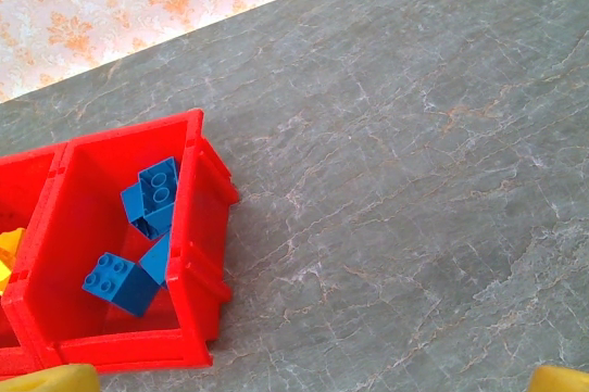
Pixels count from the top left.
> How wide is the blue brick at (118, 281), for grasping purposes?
30 millimeters
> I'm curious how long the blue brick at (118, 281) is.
47 millimeters
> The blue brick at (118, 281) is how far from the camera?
305 millimeters
